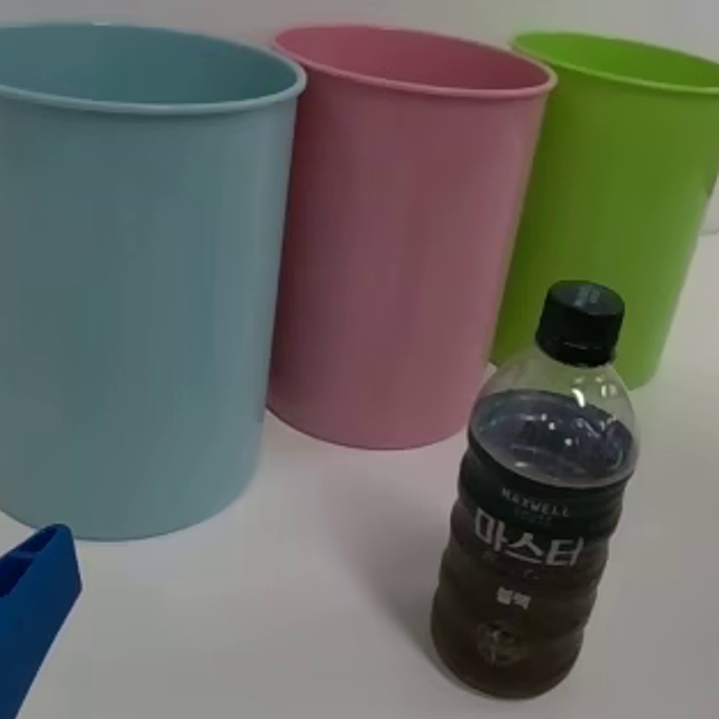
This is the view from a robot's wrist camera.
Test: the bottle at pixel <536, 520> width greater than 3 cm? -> yes
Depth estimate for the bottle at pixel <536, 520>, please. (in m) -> roughly 0.346 m
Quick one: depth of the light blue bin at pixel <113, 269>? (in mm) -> roughly 384 mm
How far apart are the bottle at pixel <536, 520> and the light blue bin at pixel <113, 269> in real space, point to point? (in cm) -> roughly 20.4 cm
